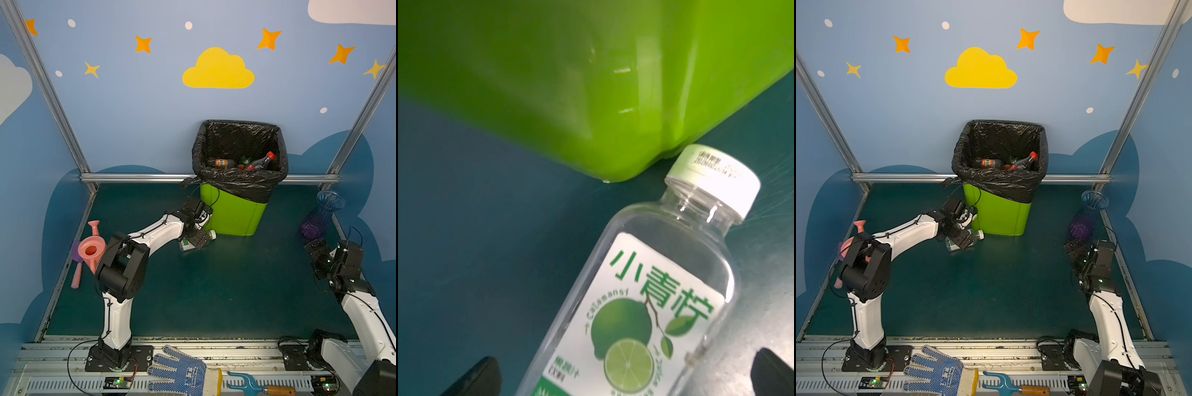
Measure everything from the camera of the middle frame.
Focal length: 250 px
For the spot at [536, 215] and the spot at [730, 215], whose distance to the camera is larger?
spot at [536, 215]

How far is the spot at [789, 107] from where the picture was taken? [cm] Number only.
12.5

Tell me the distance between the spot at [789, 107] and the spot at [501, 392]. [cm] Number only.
23.4

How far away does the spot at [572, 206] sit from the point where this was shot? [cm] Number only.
15.4

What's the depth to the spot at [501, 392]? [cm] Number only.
16.2

